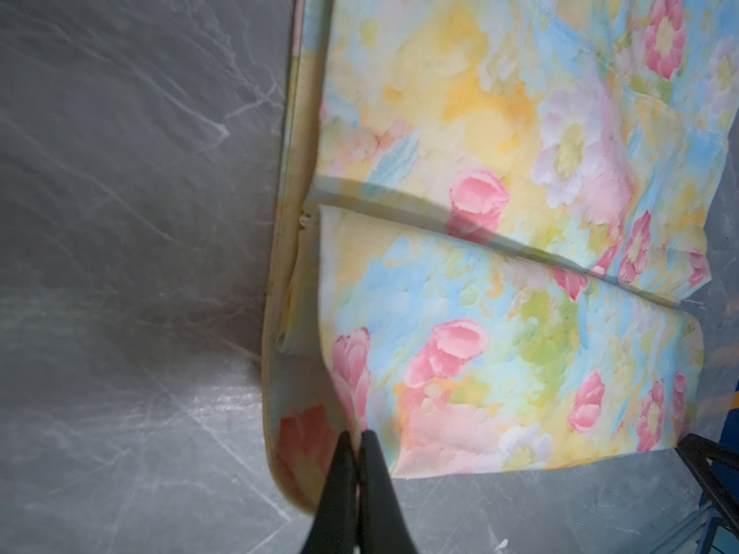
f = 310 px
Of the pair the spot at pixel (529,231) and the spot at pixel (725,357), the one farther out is the spot at pixel (725,357).
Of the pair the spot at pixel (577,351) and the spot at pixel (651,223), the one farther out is the spot at pixel (651,223).
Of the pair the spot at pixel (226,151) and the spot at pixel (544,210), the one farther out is the spot at pixel (544,210).
